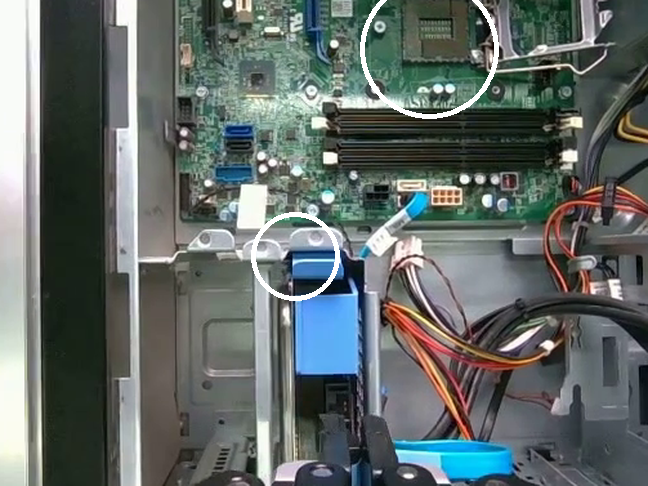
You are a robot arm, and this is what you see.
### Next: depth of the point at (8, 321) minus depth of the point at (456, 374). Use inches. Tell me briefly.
Close to 1.9 in.

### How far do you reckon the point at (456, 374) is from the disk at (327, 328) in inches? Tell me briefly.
Straight line: 5.0 in.

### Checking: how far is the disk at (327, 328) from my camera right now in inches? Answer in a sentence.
That's 6.6 in.

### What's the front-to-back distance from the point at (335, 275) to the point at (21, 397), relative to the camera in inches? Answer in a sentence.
I'd say 5.9 in.

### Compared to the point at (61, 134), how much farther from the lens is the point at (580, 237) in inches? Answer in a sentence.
The point at (580, 237) sits 6.0 in further back.

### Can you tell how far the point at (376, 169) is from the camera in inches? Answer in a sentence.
Its depth is about 12.2 in.

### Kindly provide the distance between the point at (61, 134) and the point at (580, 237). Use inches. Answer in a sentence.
My estimate is 10.9 in.

